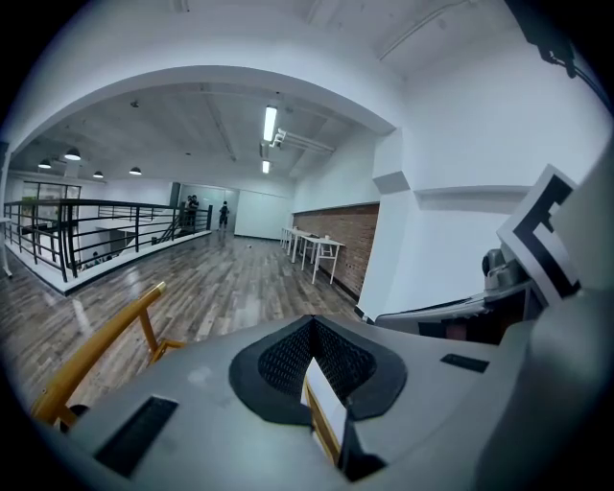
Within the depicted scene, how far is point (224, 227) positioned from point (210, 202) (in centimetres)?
106.7

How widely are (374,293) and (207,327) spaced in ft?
5.47

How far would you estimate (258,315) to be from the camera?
4.522 feet

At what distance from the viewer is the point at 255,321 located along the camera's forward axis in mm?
1267

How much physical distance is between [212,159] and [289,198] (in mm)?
3202

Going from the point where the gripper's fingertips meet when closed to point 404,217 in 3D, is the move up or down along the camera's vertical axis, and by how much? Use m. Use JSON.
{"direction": "up", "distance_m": 0.322}

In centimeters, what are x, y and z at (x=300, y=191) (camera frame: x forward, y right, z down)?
(505.2, -35.0, -195.6)

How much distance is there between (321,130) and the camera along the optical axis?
2.62m

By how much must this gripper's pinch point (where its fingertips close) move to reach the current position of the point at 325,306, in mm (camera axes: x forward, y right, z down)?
(1669, 187, 730)

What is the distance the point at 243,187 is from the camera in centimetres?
477.4

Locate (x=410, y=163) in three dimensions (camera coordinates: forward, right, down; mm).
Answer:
(1114, 943, -779)

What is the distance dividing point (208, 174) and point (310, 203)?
388.2cm

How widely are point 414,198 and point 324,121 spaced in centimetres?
243.0

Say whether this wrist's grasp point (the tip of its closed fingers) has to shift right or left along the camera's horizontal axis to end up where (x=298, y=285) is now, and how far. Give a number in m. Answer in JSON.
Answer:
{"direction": "left", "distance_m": 0.197}

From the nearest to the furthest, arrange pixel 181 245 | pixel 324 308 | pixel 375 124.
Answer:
pixel 375 124 → pixel 324 308 → pixel 181 245

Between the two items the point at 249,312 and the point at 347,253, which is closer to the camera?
the point at 249,312

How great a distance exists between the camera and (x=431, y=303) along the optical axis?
104.6 centimetres

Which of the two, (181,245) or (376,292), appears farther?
(181,245)

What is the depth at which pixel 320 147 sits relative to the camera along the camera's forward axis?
2.85 m

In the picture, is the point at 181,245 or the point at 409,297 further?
the point at 181,245

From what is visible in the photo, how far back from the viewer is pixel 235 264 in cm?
268.7

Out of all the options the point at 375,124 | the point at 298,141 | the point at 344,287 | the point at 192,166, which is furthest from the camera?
the point at 192,166

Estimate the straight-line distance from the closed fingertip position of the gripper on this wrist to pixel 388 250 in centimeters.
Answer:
149.3

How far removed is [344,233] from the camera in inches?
100.12

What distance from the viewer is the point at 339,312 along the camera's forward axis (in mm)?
1691

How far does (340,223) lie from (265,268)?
170.5 centimetres

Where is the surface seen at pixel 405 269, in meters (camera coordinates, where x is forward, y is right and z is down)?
(1.285, 0.938, 0.243)
